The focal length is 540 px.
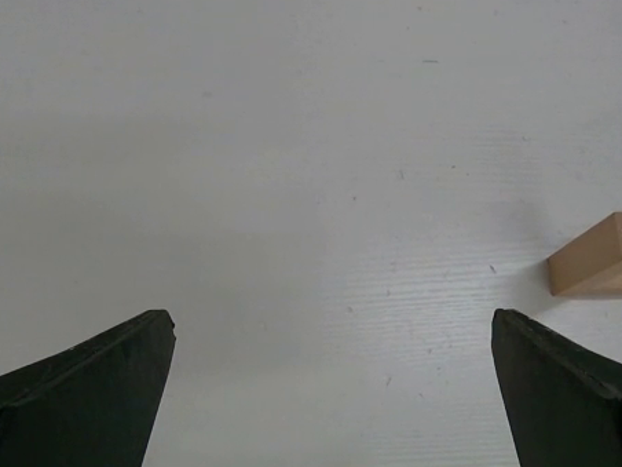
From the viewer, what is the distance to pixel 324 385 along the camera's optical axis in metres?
0.291

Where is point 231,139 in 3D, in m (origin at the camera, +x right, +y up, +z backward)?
(-0.048, 0.057, -0.341)

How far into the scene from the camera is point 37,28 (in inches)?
14.35

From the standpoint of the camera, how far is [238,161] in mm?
336

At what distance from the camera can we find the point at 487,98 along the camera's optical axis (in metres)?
0.357

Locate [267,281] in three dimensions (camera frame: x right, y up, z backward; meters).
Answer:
(-0.024, -0.028, -0.310)

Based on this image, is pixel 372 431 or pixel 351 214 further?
pixel 351 214

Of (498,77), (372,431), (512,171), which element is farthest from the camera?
(498,77)

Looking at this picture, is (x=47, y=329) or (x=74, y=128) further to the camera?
(x=74, y=128)

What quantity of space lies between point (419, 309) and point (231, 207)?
0.125 meters

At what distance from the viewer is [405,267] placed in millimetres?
315

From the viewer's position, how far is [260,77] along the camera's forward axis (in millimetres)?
357

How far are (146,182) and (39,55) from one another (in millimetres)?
114

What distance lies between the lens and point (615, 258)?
248 mm

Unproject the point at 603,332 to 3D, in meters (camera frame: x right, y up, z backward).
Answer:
(0.173, -0.059, -0.304)

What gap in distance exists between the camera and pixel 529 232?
0.325 m

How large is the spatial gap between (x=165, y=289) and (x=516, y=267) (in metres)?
0.206

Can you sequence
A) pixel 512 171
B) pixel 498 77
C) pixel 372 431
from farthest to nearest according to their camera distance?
1. pixel 498 77
2. pixel 512 171
3. pixel 372 431

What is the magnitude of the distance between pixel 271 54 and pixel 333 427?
9.39 inches

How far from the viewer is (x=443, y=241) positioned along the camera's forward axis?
1.053 ft

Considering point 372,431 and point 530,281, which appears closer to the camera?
point 372,431

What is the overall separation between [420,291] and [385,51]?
0.166 m

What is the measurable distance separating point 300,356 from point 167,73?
0.199 metres
